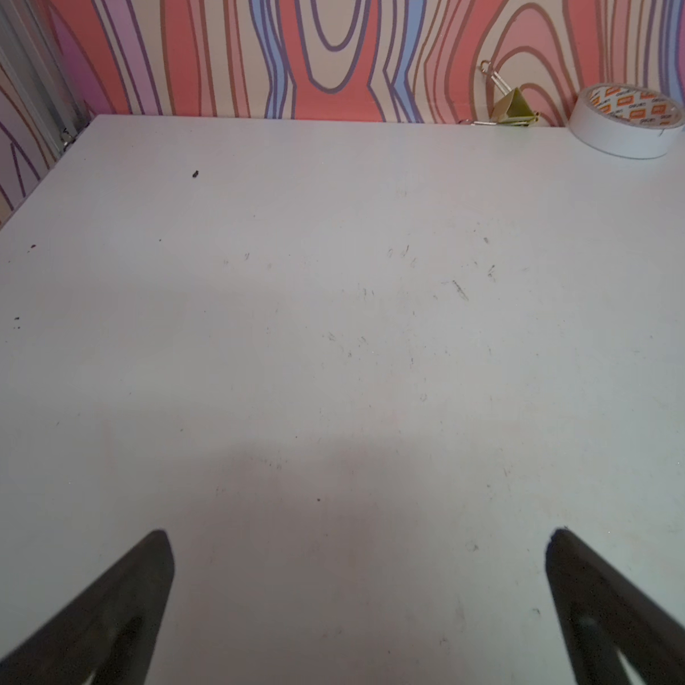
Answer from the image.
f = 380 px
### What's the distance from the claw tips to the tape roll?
393 millimeters

